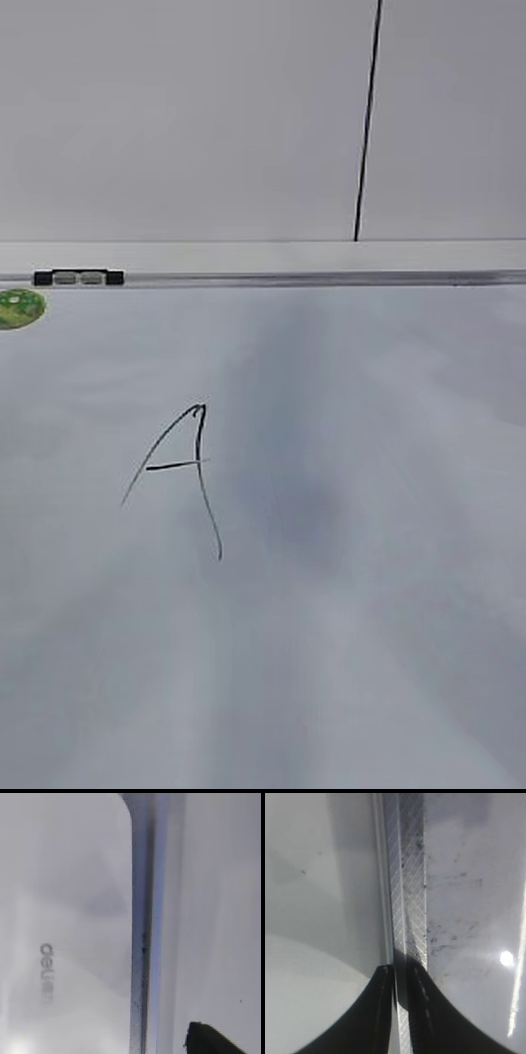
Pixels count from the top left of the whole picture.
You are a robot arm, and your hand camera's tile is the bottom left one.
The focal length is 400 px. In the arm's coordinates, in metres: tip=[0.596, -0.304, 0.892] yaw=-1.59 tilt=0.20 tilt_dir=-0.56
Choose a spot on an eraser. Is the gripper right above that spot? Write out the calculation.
Eraser: pixel (40, 965)
Where the gripper would land: (72, 1015)
Offset right in the image ≈ -0.011 m
Offset up in the image ≈ 0.019 m
Image right, in the arm's axes = (cos(yaw), sin(yaw)) = (cos(-1.59), sin(-1.59)) = (-0.019, -1.000)
Image up, in the arm's axes = (-sin(yaw), cos(yaw)) = (1.000, -0.019)
Move = offset right × image right + offset up × image up = -0.011 × (-0.019, -1.000) + 0.019 × (1.000, -0.019) = (0.019, 0.011) m
Target = tip + move = (0.596, -0.304) + (0.019, 0.011) = (0.615, -0.293) m
Distance to move = √(0.019² + 0.011²) = 0.022 m
Lined up (within 0.02 m)? 0.022 ≥ 0.02, so no
